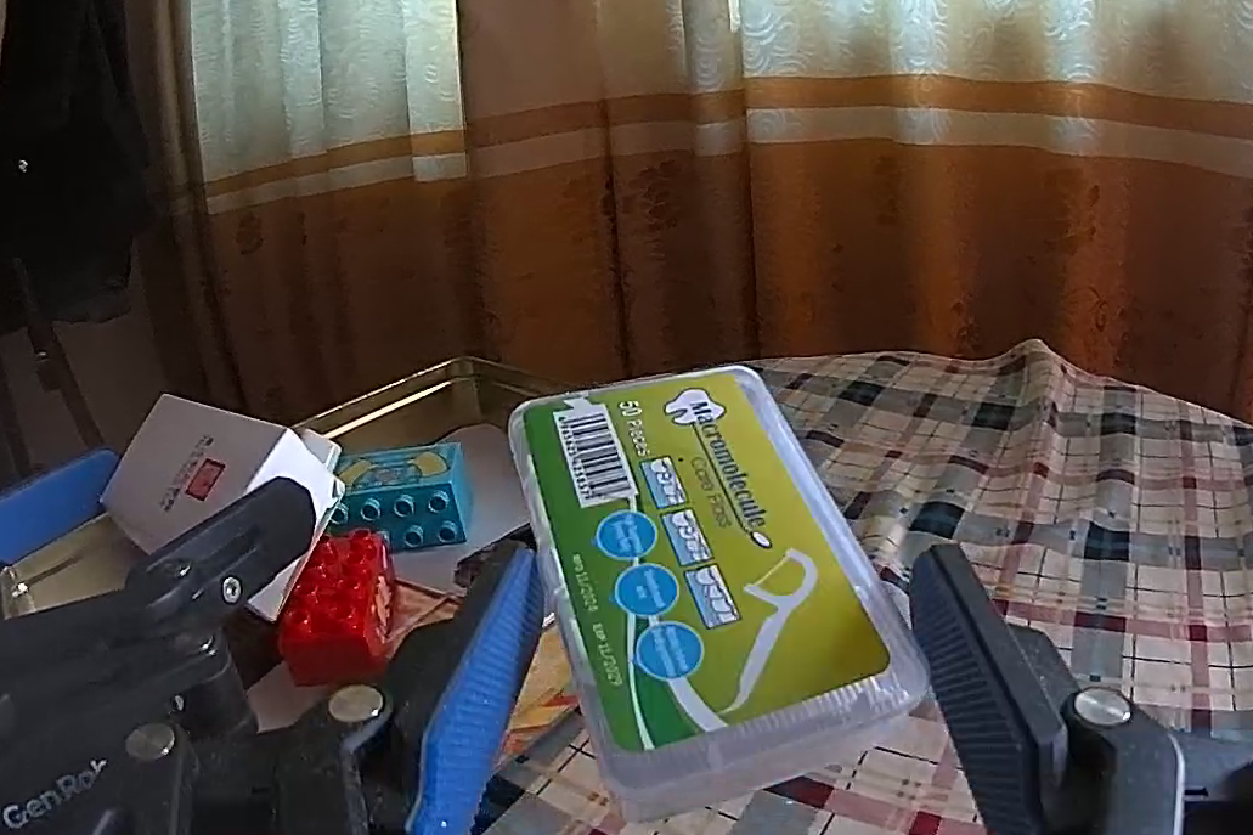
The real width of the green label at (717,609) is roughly 40 millimetres.
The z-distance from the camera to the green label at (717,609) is 107 millimetres.
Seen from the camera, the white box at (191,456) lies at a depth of 154 millimetres.
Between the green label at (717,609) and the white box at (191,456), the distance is 143 millimetres.
